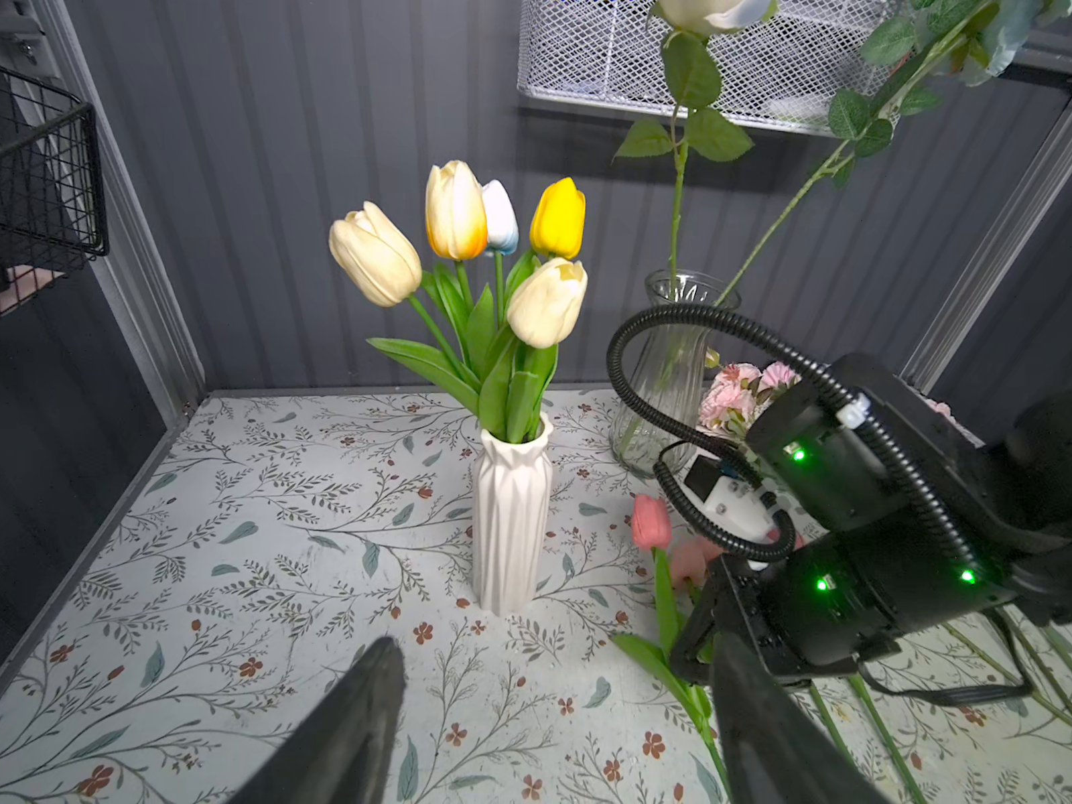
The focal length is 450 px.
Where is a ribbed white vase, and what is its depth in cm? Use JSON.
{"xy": [514, 467], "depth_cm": 31.0}
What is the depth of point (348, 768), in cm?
7.2
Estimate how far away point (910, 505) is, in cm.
19.6
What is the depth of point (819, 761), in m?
0.062
